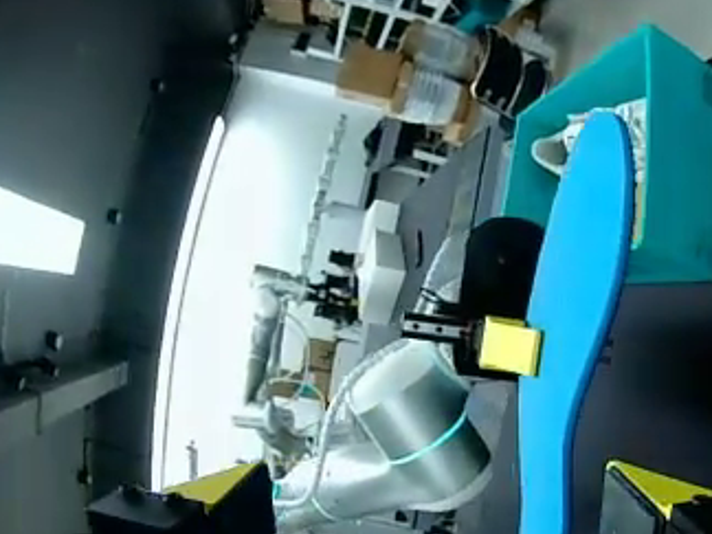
dist the surface at (x=293, y=97) to the insole near (x=568, y=357)? A rough figure will do. Tell me briefly.
About 5.1 m apart.
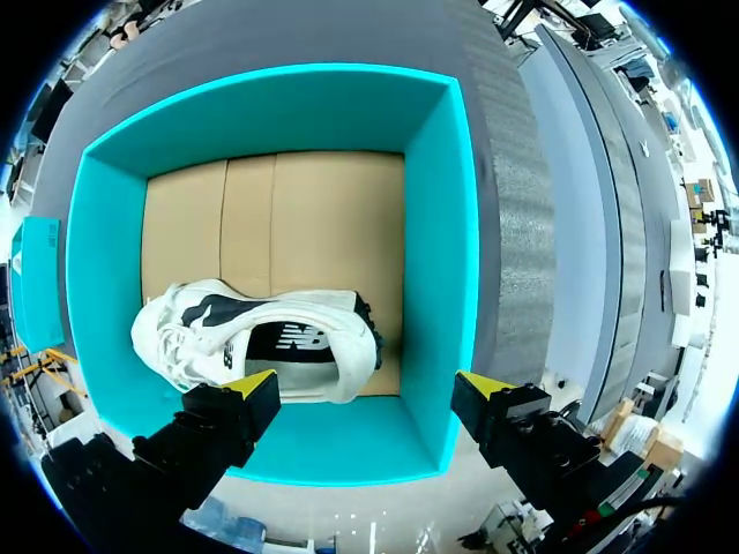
dist the shoe near (x=260, y=339) to the surface at (x=544, y=367)? A rough figure will do. Tell me briefly.
About 0.4 m apart.
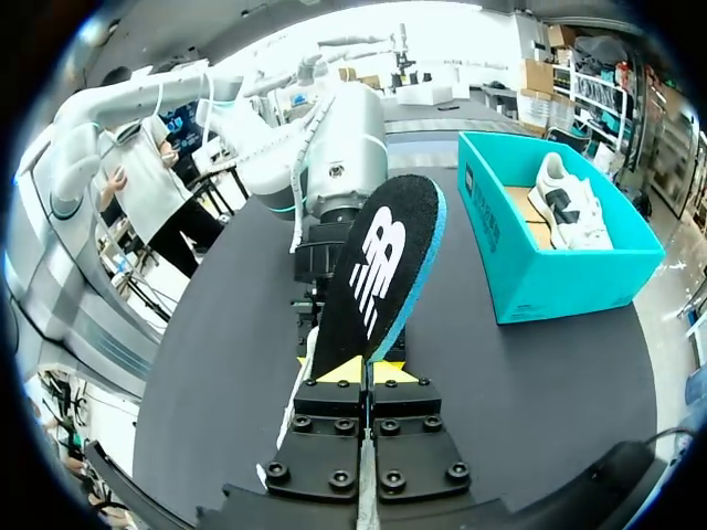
dist the insole near (x=382, y=265) to the surface at (x=289, y=115)? A rough figure will do. Tell me briefly.
About 4.4 m apart.
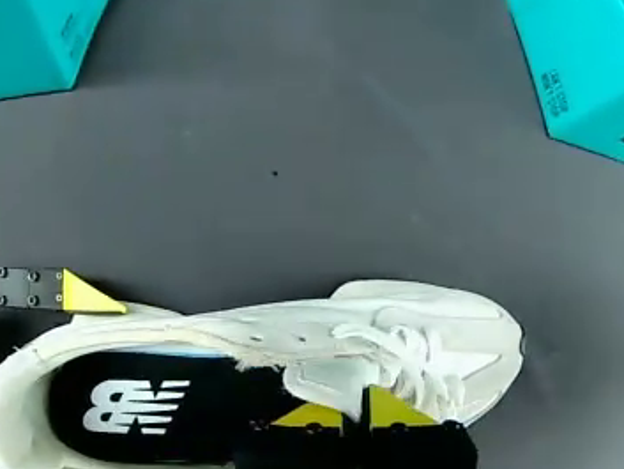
dist the surface at (x=563, y=294) to the dark insole near (x=131, y=407)? A rough figure will do. Tell me briefly.
About 0.3 m apart.
